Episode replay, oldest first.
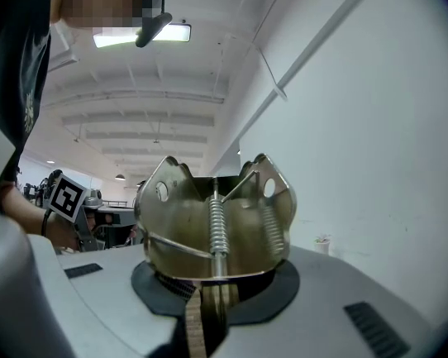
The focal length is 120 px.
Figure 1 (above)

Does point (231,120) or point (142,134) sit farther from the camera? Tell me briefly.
That's point (142,134).

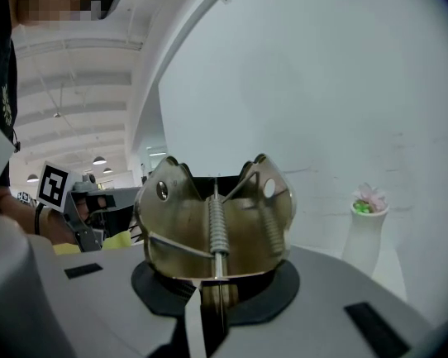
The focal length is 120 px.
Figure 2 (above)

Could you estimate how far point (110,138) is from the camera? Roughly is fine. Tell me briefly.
Roughly 3.8m.

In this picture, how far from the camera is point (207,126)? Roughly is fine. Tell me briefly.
It's about 0.6m away.

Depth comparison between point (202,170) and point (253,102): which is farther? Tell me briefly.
Point (202,170) is further away.

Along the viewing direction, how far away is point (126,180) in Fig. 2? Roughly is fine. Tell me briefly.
4.5m or so.

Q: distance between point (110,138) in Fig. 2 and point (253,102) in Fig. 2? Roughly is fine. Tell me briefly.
My estimate is 6.0m.

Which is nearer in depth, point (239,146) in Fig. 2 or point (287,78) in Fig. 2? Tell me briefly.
Point (287,78) in Fig. 2 is nearer the lens.

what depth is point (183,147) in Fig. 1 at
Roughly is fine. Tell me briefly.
Approximately 5.2m.

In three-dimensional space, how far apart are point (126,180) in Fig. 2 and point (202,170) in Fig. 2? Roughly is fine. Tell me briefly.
Estimated: 5.5m.

